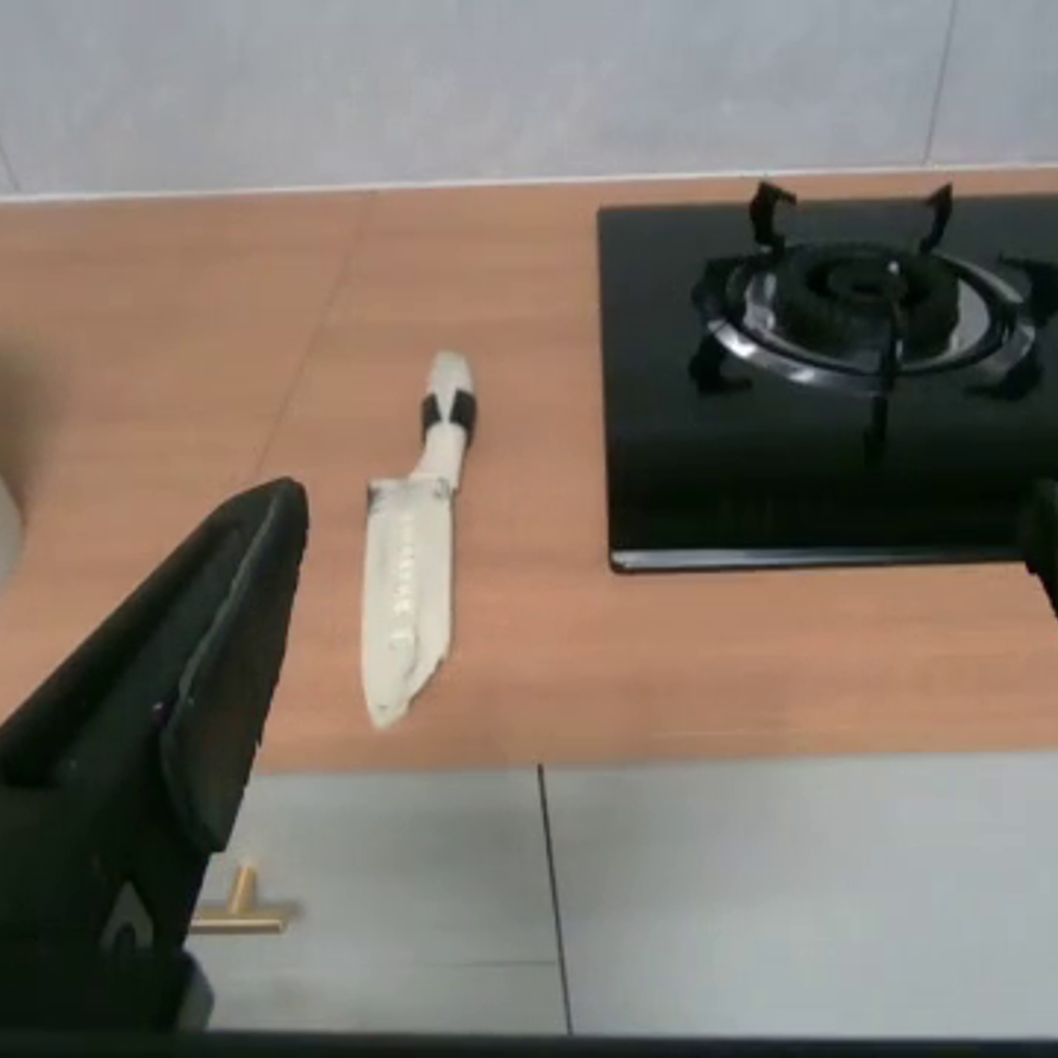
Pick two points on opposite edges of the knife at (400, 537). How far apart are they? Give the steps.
True size ≈ 4.3 cm
Edge pixels: (366, 533), (451, 543)
Size in the image = √((451 - 366)² + (543 - 533)²) = 86 px
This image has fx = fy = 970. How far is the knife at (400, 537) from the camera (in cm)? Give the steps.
Depth = focal length × true size / size in the image = 970 × 4.3 / 86 = 48.5 cm
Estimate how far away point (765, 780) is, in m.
0.45
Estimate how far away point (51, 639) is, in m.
0.45
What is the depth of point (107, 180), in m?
0.85
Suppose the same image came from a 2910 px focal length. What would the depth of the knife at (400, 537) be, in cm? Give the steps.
Depth = focal length × true size / size in the image = 2910 × 4.3 / 86 = 145.5 cm
